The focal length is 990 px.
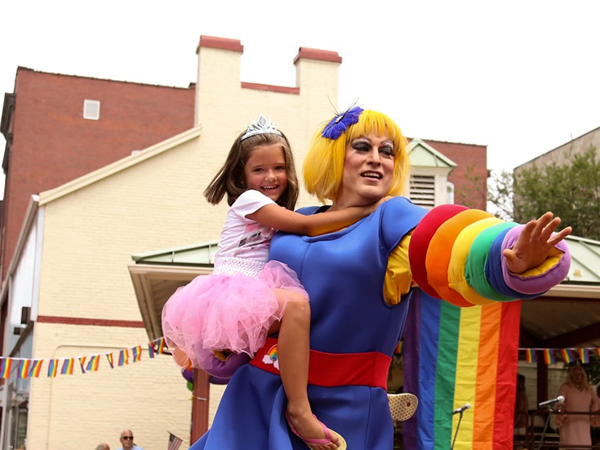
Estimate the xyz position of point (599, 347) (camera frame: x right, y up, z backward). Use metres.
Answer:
(4.39, -1.79, -14.26)

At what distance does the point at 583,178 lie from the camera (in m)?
25.2

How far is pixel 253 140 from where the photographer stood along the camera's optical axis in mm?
3252

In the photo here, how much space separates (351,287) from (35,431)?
1799cm

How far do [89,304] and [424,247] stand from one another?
18487 mm

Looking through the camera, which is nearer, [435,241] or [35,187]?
[435,241]

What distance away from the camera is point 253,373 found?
9.35ft

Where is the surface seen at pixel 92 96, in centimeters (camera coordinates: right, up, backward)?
(-589, 363, -2912)

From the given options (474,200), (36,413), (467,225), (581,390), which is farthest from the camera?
(474,200)

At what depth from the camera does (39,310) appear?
20.2 meters

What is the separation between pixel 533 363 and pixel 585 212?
11.0 metres

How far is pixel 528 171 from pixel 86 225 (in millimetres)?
12585

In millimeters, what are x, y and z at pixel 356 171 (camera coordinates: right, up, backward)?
(175, 163, -3066)

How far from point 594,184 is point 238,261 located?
23.5m

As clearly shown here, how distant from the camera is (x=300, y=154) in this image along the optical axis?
2200 centimetres

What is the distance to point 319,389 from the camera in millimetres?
2809

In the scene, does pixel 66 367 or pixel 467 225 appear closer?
pixel 467 225

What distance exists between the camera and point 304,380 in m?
2.72

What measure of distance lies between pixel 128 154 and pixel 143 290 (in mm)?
17088

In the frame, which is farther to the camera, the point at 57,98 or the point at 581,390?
the point at 57,98

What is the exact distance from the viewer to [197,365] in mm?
3088

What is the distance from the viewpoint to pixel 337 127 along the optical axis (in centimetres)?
315

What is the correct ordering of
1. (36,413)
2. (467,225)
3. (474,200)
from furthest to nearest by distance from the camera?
(474,200) → (36,413) → (467,225)
